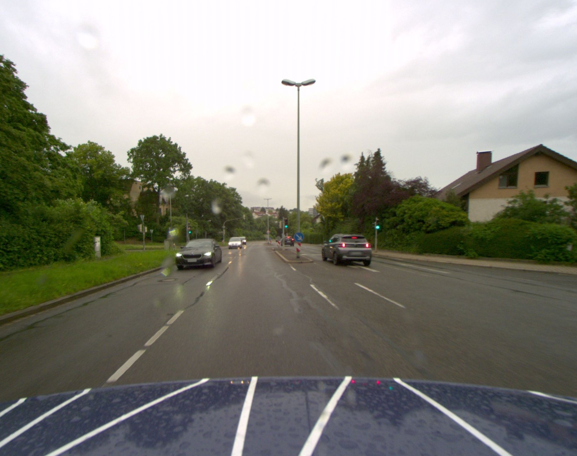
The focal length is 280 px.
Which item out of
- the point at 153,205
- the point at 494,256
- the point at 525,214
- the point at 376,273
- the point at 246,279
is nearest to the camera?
the point at 246,279

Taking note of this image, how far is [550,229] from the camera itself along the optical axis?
621 inches

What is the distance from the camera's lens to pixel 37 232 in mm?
11555

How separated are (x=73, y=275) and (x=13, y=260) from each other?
4.89 metres

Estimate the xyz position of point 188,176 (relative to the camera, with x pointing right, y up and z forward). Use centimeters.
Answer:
(-2426, 1240, 6431)

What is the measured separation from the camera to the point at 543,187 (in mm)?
27487

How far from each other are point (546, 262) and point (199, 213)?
2555 inches

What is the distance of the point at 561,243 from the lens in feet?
50.2

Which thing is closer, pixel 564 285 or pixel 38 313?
pixel 38 313

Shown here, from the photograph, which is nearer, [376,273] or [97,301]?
[97,301]

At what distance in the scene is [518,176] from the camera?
91.1 ft

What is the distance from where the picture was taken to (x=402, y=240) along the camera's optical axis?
23.9 metres

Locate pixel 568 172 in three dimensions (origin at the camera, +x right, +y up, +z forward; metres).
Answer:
(23.45, 4.58, 27.06)

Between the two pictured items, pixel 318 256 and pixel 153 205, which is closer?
pixel 318 256

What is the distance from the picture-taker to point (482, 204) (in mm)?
28386

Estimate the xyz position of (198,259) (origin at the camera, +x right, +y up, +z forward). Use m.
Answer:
(-4.41, -1.52, 12.87)

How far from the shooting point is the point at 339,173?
42.4 meters

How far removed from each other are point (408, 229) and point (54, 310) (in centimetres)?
2281

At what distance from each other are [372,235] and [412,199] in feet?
18.7

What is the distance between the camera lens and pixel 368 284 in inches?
367

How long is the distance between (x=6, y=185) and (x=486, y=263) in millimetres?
24261

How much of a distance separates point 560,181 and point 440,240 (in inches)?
616

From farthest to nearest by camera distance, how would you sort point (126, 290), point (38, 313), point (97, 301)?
point (126, 290) > point (97, 301) > point (38, 313)
